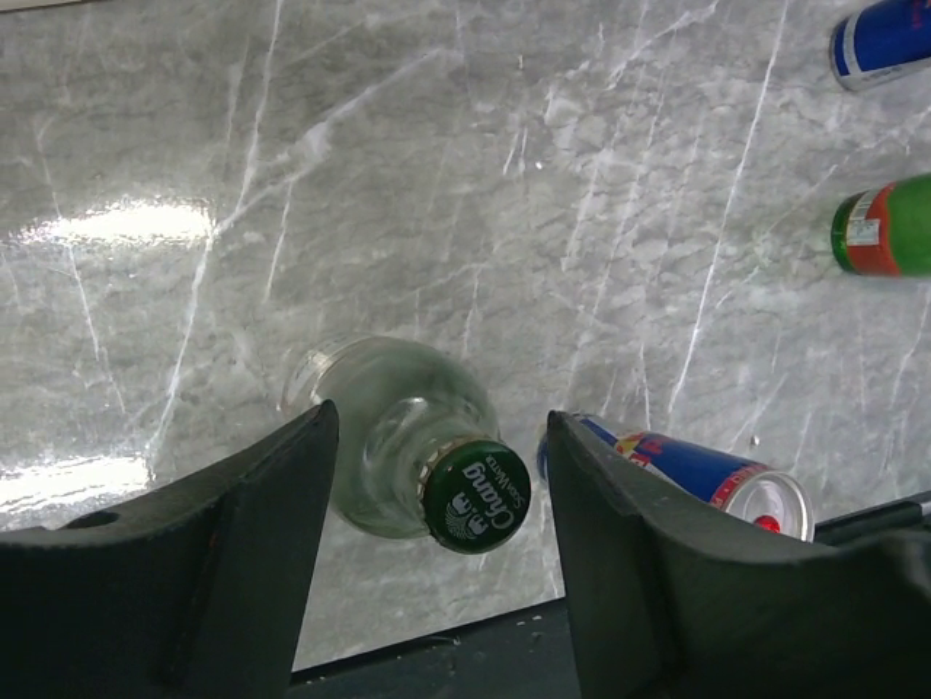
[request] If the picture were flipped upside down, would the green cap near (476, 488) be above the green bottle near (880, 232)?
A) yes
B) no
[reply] A) yes
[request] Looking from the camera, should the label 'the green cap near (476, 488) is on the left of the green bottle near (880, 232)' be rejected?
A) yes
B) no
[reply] B) no
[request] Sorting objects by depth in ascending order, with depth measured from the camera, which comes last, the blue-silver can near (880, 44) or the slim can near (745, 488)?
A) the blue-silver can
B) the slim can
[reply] A) the blue-silver can
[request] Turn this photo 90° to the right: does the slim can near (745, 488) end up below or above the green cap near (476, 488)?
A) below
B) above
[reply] A) below
